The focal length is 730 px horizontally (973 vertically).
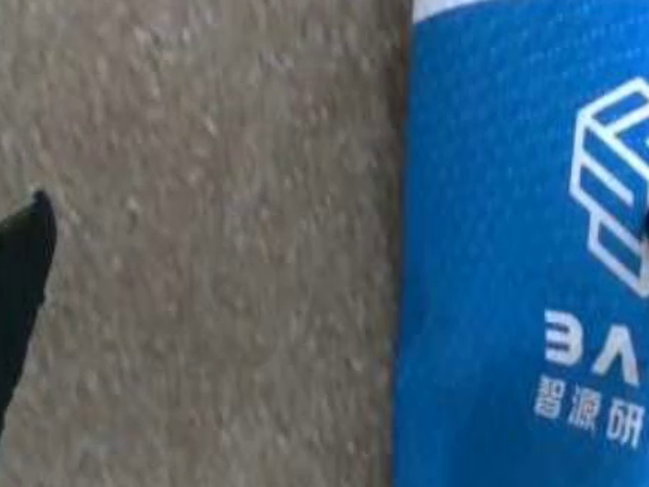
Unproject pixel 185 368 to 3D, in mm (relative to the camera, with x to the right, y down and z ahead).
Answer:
(-29, 19, 151)

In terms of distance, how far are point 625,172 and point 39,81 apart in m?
0.11

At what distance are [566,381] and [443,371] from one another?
0.02 m

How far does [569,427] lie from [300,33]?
0.08m

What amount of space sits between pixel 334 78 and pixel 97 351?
0.214 feet

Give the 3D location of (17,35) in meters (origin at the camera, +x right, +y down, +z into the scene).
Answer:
(-0.059, -0.030, 0.137)

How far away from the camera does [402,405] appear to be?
15.4 centimetres

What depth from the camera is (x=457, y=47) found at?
140 millimetres

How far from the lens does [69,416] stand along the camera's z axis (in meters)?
0.14

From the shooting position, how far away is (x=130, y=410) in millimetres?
149

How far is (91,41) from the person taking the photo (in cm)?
14.1

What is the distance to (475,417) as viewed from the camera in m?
0.14

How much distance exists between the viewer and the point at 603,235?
0.13 metres

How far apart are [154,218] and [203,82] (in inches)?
0.91

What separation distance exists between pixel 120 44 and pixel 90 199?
2.4 centimetres

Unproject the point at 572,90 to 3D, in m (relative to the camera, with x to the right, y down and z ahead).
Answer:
(0.044, -0.020, 0.130)

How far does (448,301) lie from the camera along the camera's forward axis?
0.475ft

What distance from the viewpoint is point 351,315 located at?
0.527ft
